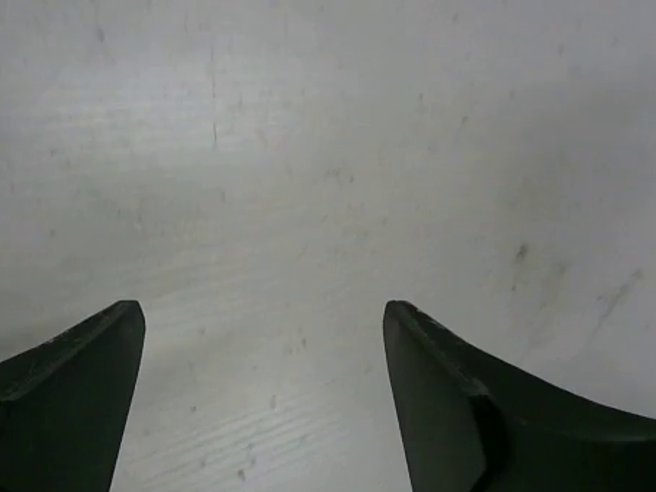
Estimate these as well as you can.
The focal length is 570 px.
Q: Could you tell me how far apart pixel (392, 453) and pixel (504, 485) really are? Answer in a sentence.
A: It comes to 19.8 centimeters.
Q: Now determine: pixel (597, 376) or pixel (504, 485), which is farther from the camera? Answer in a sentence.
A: The more distant is pixel (597, 376).
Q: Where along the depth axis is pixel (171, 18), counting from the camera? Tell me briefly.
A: Roughly 19.9 centimeters from the viewpoint.
